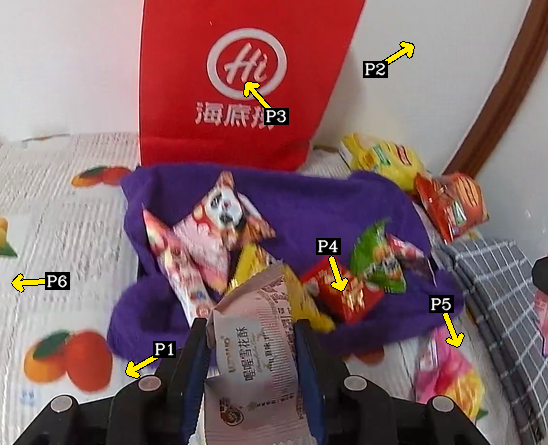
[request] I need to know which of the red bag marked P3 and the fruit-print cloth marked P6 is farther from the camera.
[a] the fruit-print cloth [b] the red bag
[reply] [b] the red bag
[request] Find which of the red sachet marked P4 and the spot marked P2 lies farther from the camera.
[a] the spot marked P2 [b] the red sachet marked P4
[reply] [a] the spot marked P2
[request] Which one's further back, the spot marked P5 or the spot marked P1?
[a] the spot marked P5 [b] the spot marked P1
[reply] [a] the spot marked P5
